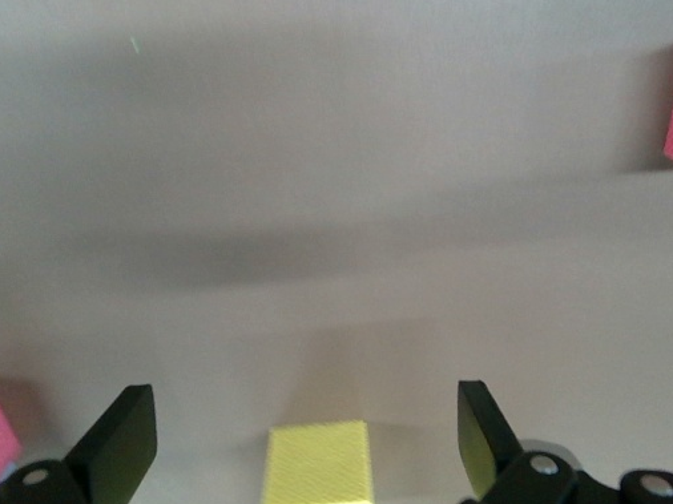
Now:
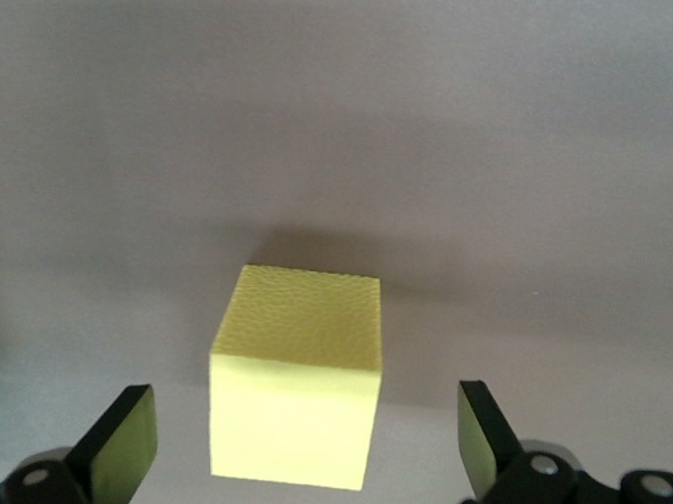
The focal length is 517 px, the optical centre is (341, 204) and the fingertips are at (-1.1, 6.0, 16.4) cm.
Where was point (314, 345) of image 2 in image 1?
[324, 488]
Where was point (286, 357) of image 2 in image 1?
[308, 501]
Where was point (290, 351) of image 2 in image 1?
[310, 496]
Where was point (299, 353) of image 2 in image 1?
[316, 496]
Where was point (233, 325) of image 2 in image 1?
[271, 483]
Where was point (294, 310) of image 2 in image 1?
[309, 461]
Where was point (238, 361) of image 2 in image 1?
out of view
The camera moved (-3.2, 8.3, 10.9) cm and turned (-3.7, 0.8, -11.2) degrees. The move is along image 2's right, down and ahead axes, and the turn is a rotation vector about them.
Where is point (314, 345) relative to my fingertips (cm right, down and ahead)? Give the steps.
Same point in image 1: (324, 488)
Lens distortion: small
Without the rotation = (324, 488) rotated by (3.7, -0.8, 11.2) degrees = (267, 437)
Parallax in y = 437 - 345 = 92 px
Pixels from centre = 437 - 204 = 233 px
Depth = (focal length * move down - pixels from centre * move ahead) / parallax = (517 * 8.3 - 233 * 10.9) / 92 = (4291.1 - 2539.7) / 92 = 1751.4 / 92 = 19.0 cm
Right of the camera = (x - centre x) * depth / focal length = (314 - 341) * 19.0 / 517 = -1.0 cm
Down from the camera = (y - centre y) * depth / focal length = (345 - 204) * 19.0 / 517 = 5.2 cm
From the fingertips = (right, down, depth) - fingertips = (-1.0, 5.2, 19.0) - (-1.1, 6.0, 16.4) = (0.1, -0.8, 2.6) cm
Is that point where the fingertips would close? no
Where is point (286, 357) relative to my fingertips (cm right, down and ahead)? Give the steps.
Same point in image 1: (308, 501)
Lens distortion: small
Without the rotation = (308, 501) rotated by (3.7, -0.8, 11.2) degrees = (250, 447)
Parallax in y = 447 - 357 = 90 px
Pixels from centre = 447 - 204 = 243 px
Depth = (focal length * move down - pixels from centre * move ahead) / parallax = (517 * 8.3 - 243 * 10.9) / 90 = (4291.1 - 2648.7) / 90 = 1642.4 / 90 = 18.2 cm
Right of the camera = (x - centre x) * depth / focal length = (286 - 341) * 18.2 / 517 = -1.9 cm
Down from the camera = (y - centre y) * depth / focal length = (357 - 204) * 18.2 / 517 = 5.4 cm
From the fingertips = (right, down, depth) - fingertips = (-1.9, 5.4, 18.2) - (-1.1, 6.0, 16.4) = (-0.8, -0.6, 1.8) cm
Is that point where the fingertips would close? no
